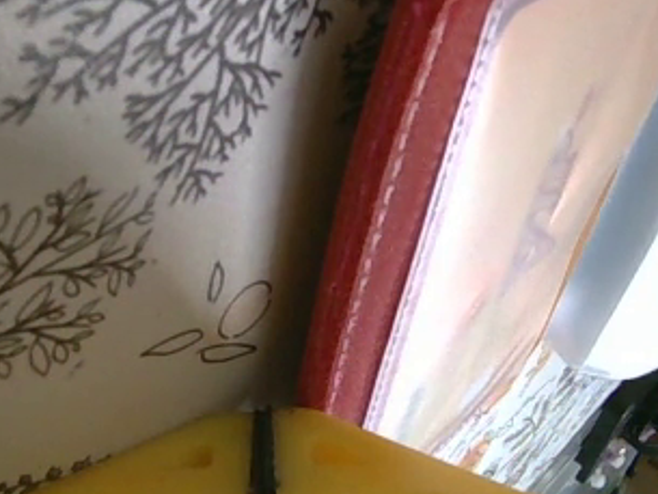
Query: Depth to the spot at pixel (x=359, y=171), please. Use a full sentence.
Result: Measured from the camera, the spot at pixel (x=359, y=171) is 75 mm away.
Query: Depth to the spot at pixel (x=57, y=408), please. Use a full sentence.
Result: Measured from the camera, the spot at pixel (x=57, y=408) is 69 mm away.
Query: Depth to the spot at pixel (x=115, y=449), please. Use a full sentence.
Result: Measured from the camera, the spot at pixel (x=115, y=449) is 80 mm away.
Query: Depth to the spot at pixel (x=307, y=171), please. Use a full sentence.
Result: Measured from the camera, the spot at pixel (x=307, y=171) is 78 mm away.
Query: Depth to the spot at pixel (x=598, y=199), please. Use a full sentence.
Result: Measured from the camera, the spot at pixel (x=598, y=199) is 136 mm away.
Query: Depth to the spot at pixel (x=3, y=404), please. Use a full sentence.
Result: Measured from the camera, the spot at pixel (x=3, y=404) is 63 mm away.
